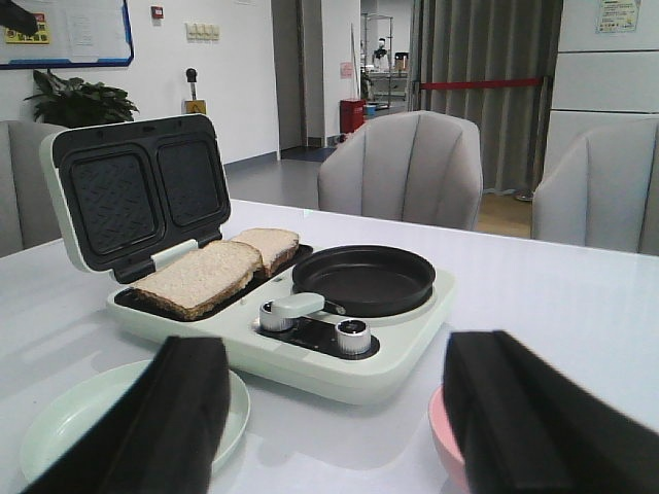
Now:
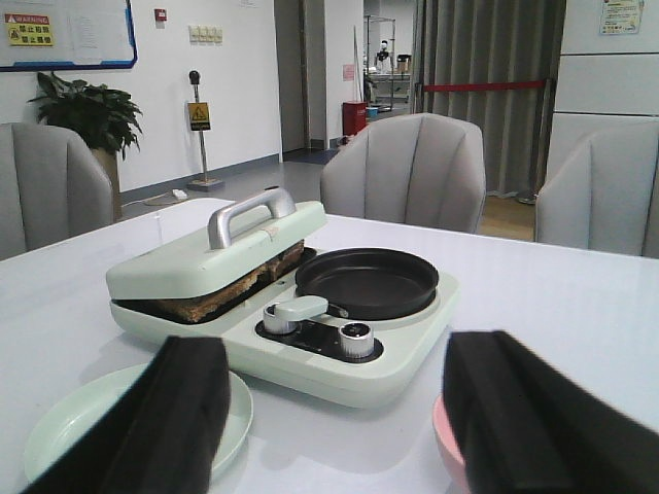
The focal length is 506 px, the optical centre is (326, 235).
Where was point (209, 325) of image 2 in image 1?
[206, 323]
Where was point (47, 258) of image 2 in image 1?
[44, 256]
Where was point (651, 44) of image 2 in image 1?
[648, 42]
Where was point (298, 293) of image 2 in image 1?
[294, 290]
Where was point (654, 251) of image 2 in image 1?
[651, 248]
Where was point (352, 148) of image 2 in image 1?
[349, 146]
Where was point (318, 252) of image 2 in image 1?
[315, 249]
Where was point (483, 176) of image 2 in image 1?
[480, 174]
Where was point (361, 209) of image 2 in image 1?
[359, 206]
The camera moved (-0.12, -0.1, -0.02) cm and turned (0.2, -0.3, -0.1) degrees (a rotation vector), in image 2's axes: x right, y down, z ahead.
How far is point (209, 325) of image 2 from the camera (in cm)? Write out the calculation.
Match in image 1: (206, 323)
Lens distortion: small
Without the rotation = (206, 323) rotated by (-0.2, 0.3, 0.1) degrees = (209, 325)
Shift in x = 209 - 209 = 0 px, too small to triangulate
Depth by eye ~ 51.5 cm
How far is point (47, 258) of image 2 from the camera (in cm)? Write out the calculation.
Match in image 1: (44, 256)
Lens distortion: small
Without the rotation = (44, 256) rotated by (-0.2, 0.3, 0.1) degrees = (47, 257)
Shift in y = 257 - 258 = -1 px, too small to triangulate
Depth by eye ~ 87.8 cm
